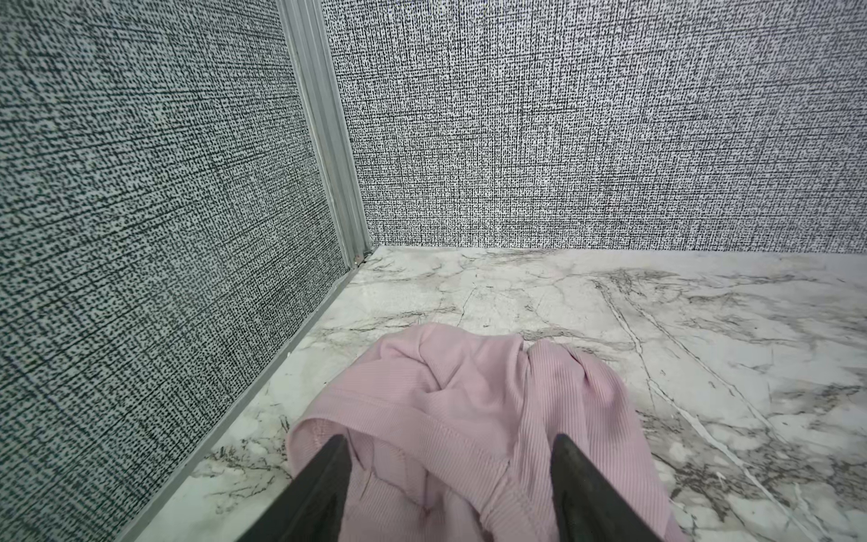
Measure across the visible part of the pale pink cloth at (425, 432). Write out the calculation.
Physical span ≈ 23.4 cm
Opposite edges: (289, 432), (643, 432)
Span in the image = 643 − 289 = 354 px
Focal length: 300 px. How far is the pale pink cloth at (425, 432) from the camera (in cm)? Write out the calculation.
Depth = focal length × physical span / span in the image = 300 × 23.4 / 354 = 19.8 cm
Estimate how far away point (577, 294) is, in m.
0.366
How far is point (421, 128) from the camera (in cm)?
46.3
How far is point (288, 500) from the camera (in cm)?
6.6
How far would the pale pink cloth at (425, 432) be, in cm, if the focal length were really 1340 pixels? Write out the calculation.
Depth = focal length × physical span / span in the image = 1340 × 23.4 / 354 = 88.6 cm
